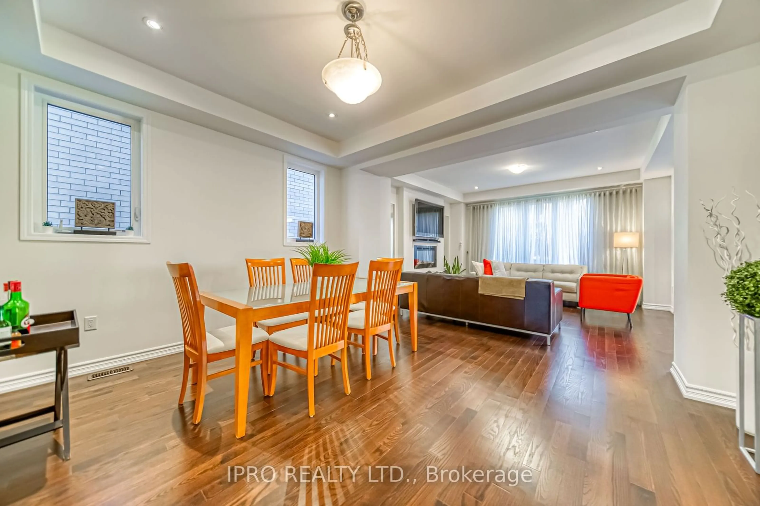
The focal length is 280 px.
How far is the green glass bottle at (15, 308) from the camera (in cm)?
132.4
